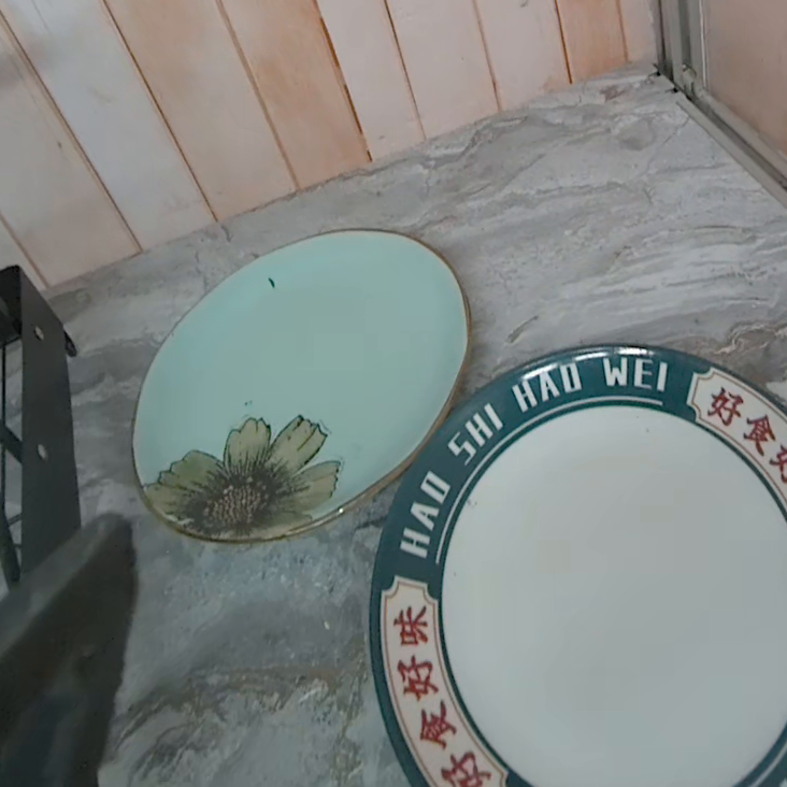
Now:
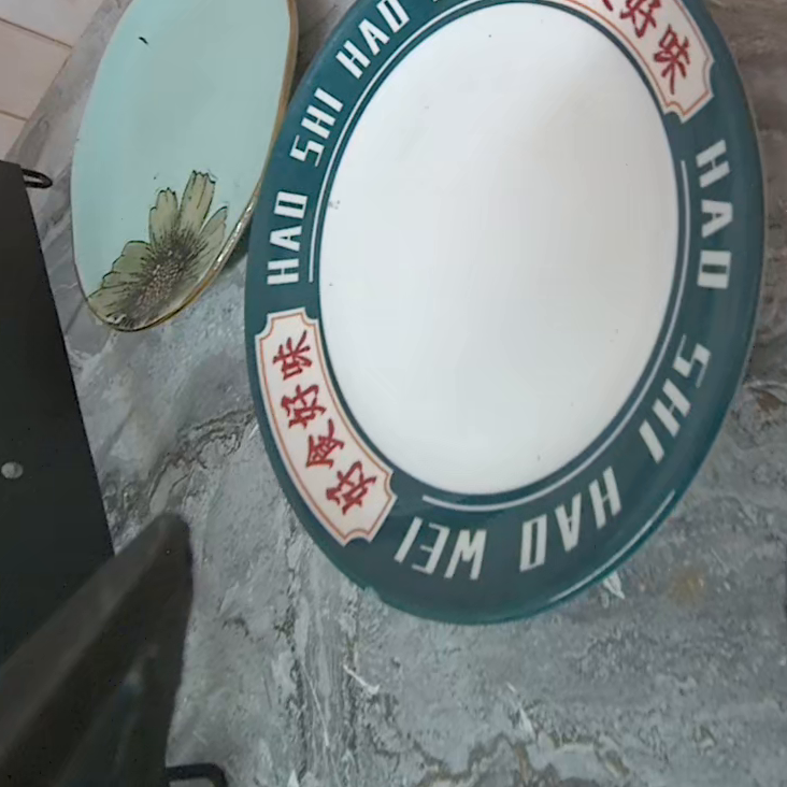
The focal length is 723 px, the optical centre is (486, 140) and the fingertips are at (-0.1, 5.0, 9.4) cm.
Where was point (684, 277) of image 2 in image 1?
out of view
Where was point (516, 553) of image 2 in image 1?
out of view
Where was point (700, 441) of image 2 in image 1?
out of view
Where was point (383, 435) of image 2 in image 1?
[496, 735]
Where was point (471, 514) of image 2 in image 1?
out of view
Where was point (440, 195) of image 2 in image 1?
[577, 535]
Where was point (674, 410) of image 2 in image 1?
out of view
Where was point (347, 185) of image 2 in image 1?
[487, 492]
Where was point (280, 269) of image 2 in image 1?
[412, 539]
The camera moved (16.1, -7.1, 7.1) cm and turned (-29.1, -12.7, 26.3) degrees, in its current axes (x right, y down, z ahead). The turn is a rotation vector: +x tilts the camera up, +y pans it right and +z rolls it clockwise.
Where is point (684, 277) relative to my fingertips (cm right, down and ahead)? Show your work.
Same point in image 1: out of view, so can't triangulate
Estimated depth ≈ 18.8 cm
Right of the camera ≈ 5.2 cm
Down from the camera ≈ 3.3 cm
From the fingertips = (right, down, depth) - fingertips = (5.2, 3.3, 18.8) - (-0.1, 5.0, 9.4) = (5.3, -1.7, 9.4) cm
Is that point where the fingertips would close? no
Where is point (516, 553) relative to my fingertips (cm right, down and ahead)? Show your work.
Same point in image 1: out of view, so can't triangulate
Estimated depth ≈ 19.3 cm
Right of the camera ≈ 0.8 cm
Down from the camera ≈ 10.3 cm
From the fingertips = (right, down, depth) - fingertips = (0.8, 10.3, 19.3) - (-0.1, 5.0, 9.4) = (0.9, 5.3, 9.9) cm
Is that point where the fingertips would close? no
